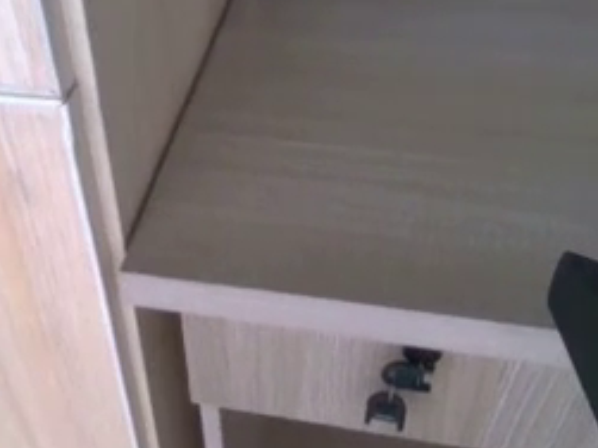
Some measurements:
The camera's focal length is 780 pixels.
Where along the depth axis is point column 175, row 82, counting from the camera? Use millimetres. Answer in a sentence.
The distance from the camera to point column 175, row 82 is 512 millimetres.
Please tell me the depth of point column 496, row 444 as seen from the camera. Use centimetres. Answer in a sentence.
The camera sees point column 496, row 444 at a depth of 51.5 centimetres.
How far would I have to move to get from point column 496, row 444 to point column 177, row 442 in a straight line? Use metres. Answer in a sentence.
The vector from point column 496, row 444 to point column 177, row 442 has a length of 0.257 metres.
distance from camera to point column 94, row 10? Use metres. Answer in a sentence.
In camera coordinates, point column 94, row 10 has a depth of 0.355 metres.
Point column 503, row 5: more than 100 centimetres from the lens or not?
No
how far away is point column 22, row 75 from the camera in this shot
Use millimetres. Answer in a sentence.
From the viewpoint of this photo, point column 22, row 75 is 350 millimetres away.
